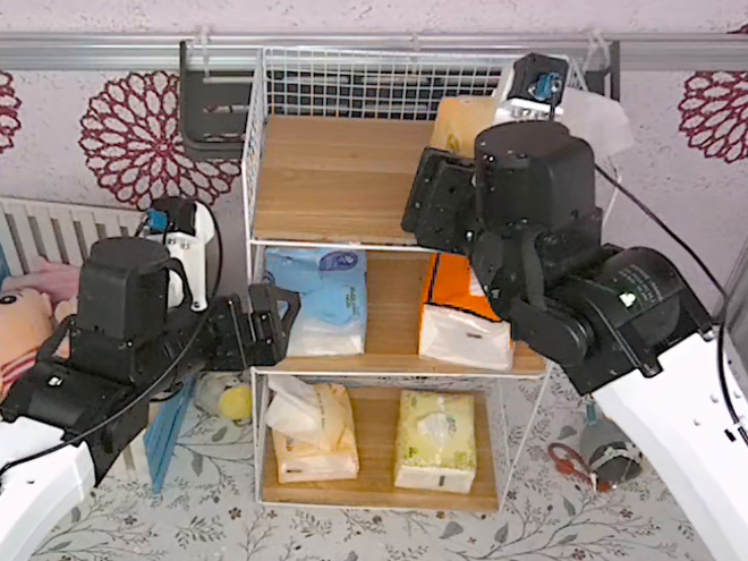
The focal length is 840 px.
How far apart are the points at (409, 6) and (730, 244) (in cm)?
59.4
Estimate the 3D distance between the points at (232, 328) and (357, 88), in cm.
31.0
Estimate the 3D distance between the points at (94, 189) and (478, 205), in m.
0.709
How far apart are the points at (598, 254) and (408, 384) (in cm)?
65.0
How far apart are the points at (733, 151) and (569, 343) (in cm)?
78.1
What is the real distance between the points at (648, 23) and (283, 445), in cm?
63.8
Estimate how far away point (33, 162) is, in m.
1.076
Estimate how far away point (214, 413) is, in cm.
111.6
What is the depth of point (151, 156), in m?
1.078
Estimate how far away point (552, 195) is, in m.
0.485
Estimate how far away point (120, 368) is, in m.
0.601
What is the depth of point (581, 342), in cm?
48.0
